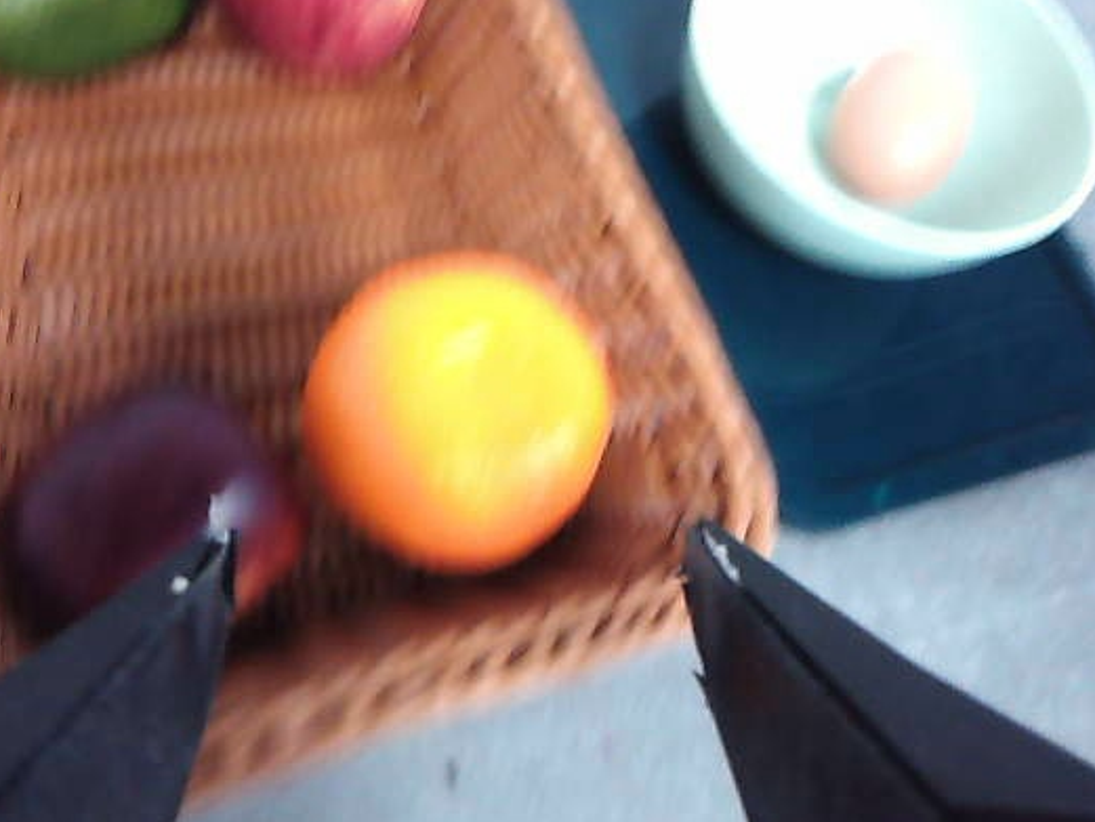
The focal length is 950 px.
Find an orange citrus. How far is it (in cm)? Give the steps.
Location: (459, 383)
Opposite edges: (359, 524), (559, 294)
Size in pixels = √((559 − 359)² + (524 − 294)²) = 305 px
Actual size ≈ 7.5 cm
Distance from the camera = focal length × actual size / size in pixels = 950 × 7.5 / 305 = 23.4 cm
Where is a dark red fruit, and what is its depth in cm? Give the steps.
Location: (118, 495)
Opposite edges: (11, 515), (290, 496)
Size in pixels = √((290 − 11)² + (515 − 496)²) = 280 px
Actual size ≈ 5.7 cm
Distance from the camera = focal length × actual size / size in pixels = 950 × 5.7 / 280 = 19.3 cm
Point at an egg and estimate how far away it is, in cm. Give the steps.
Location: (898, 127)
Opposite edges: (874, 200), (924, 50)
Size in pixels = √((924 − 874)² + (200 − 50)²) = 158 px
Actual size ≈ 6.0 cm
Distance from the camera = focal length × actual size / size in pixels = 950 × 6.0 / 158 = 36.1 cm
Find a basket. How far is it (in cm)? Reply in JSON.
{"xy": [49, 251], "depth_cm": 27.9}
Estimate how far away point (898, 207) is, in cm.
34.2
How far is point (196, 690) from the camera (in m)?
0.109
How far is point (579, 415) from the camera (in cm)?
22.5
